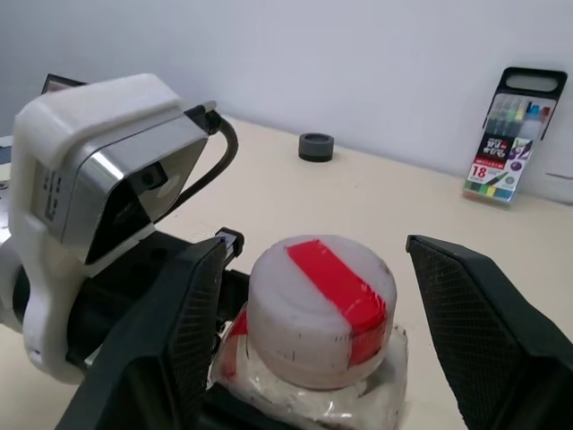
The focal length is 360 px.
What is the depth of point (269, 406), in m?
0.098
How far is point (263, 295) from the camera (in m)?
0.098
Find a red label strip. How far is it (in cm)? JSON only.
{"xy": [361, 306], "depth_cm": 9.5}
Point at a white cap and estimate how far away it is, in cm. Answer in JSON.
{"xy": [320, 306], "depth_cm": 9.4}
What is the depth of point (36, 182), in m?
0.102
